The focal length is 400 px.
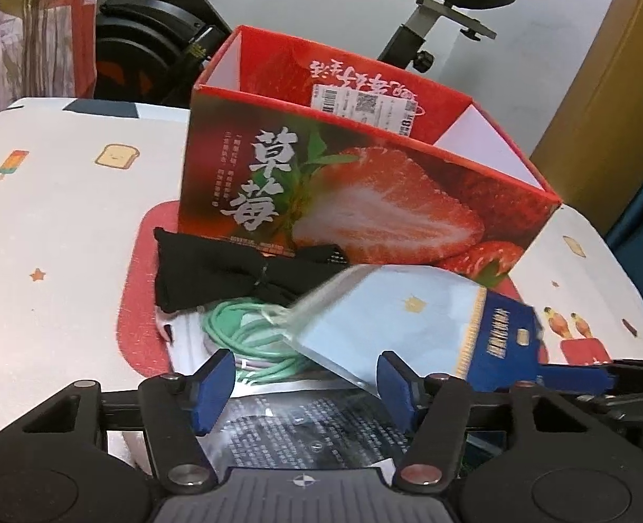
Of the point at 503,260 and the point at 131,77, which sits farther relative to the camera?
the point at 131,77

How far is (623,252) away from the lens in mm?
587

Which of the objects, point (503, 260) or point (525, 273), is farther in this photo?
point (525, 273)

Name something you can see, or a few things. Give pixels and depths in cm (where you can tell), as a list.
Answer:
- white patterned tablecloth [21,237]: 24.8 cm
- coiled green cable [248,332]
- open-topped box [365,194]: 28.7 cm
- black cloth [217,273]: 25.5 cm
- exercise bike [175,31]: 67.9 cm
- silver foil packet [306,427]: 18.7 cm

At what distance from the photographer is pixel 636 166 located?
25.75 inches

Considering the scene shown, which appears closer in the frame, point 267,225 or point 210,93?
point 210,93

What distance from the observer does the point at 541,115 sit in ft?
2.26

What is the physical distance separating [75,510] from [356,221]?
27.8 centimetres

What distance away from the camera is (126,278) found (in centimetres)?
26.1

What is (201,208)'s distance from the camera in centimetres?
29.0

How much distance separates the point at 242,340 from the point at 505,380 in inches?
5.90

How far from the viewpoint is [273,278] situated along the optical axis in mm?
263

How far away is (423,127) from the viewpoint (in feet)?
1.57

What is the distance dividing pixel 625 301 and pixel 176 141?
690 millimetres

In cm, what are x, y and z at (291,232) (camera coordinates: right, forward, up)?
(-2.4, 31.0, 2.3)

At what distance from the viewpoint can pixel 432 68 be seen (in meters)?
1.09

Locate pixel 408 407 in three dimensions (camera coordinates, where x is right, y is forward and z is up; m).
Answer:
(0.024, 0.099, -0.039)
